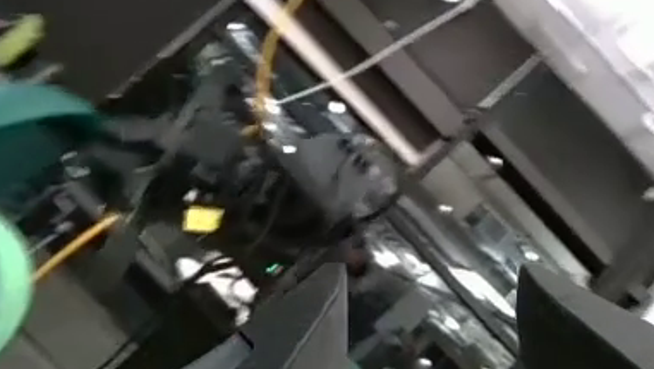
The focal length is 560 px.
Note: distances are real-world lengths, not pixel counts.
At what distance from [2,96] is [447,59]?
11.292 feet

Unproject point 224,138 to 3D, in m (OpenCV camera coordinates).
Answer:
(-0.070, -0.032, 0.390)

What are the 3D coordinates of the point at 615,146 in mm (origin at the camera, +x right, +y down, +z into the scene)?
(1816, -238, 3356)

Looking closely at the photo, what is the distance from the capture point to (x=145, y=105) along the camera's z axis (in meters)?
3.320

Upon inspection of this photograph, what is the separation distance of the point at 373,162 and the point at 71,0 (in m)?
3.417

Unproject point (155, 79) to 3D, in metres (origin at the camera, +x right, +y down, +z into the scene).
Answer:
(-0.995, -0.612, 3.347)

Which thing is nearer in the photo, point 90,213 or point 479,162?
point 90,213

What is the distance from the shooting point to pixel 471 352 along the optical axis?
3446mm

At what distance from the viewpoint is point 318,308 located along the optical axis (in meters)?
0.083

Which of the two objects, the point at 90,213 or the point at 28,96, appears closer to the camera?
the point at 28,96

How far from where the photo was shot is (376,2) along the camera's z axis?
3.577 metres

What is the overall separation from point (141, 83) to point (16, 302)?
9.424 ft

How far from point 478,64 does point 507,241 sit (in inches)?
45.24

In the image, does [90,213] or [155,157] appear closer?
[155,157]

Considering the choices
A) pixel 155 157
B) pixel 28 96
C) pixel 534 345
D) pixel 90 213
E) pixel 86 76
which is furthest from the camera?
pixel 86 76

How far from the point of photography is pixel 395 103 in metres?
3.542

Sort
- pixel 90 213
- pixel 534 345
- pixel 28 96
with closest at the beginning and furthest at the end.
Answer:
pixel 534 345, pixel 28 96, pixel 90 213

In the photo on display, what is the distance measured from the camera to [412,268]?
11.530 ft

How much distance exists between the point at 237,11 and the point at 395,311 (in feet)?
6.947

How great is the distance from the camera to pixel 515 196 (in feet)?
11.533

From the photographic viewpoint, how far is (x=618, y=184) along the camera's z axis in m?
3.322

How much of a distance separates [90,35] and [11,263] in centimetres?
297.1

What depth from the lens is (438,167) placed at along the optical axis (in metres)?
3.555
